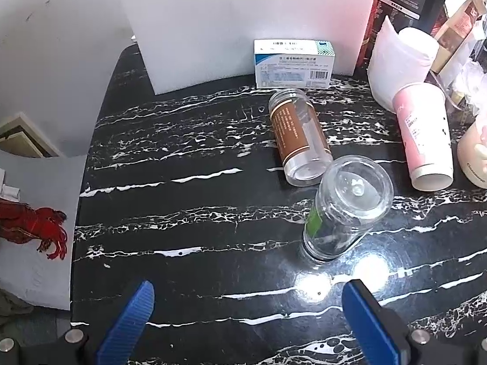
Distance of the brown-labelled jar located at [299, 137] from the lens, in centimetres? 29.9 centimetres
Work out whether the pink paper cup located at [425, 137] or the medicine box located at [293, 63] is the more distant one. the medicine box
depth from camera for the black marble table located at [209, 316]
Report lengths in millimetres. 283 millimetres
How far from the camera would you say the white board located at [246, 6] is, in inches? 12.1 inches
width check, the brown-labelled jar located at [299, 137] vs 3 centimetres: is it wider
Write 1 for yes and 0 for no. 1
